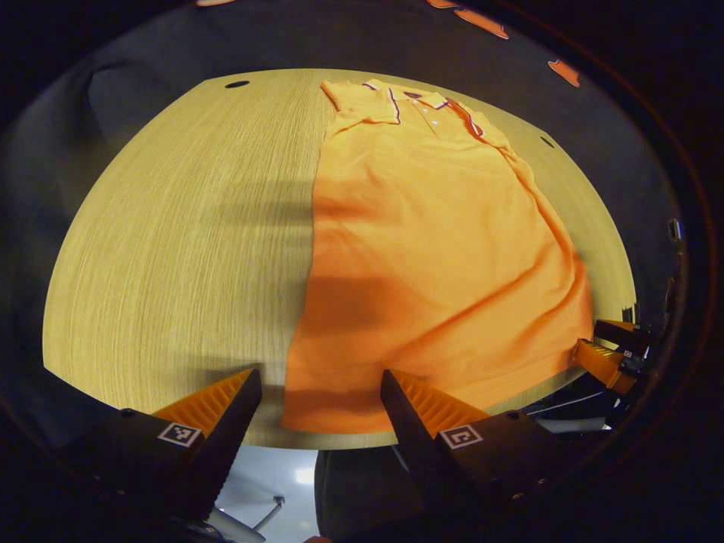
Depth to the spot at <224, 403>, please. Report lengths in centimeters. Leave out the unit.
9.0
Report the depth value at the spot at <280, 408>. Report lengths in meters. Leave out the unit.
0.135
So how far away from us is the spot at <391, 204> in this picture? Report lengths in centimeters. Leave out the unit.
21.2
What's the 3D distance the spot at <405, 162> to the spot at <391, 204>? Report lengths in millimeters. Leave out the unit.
77
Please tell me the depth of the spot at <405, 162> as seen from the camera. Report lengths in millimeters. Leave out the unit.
242
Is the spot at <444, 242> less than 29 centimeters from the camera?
Yes.
